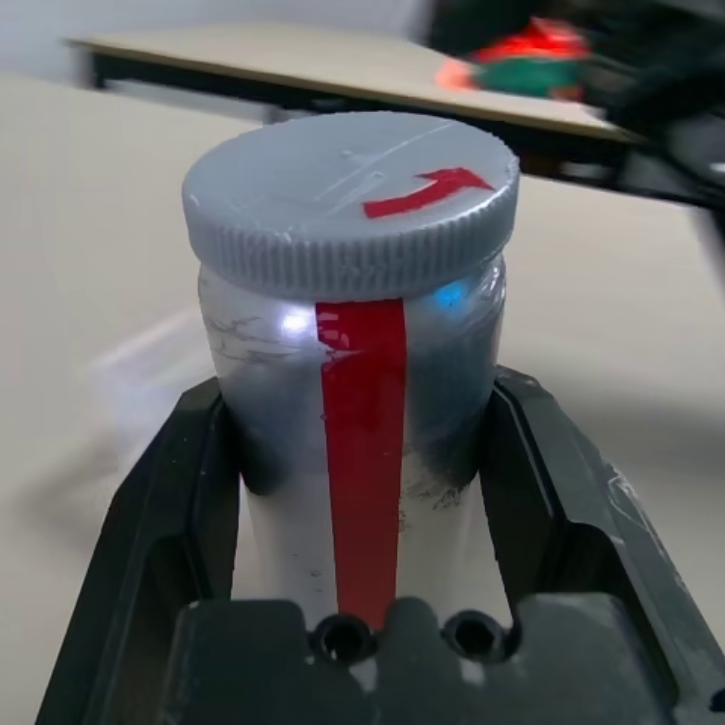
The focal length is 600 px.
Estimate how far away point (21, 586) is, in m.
0.187
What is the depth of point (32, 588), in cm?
18.8
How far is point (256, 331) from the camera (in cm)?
8.3
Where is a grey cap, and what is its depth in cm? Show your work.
Pixel: (336, 207)
Edge pixels: (185, 213), (515, 200)
Apparent size = √((515 - 185)² + (213 - 200)²) = 330 px
Real size ≈ 4.5 cm
Distance from the camera = focal length · real size / apparent size = 600 · 4.5 / 330 = 8.2 cm
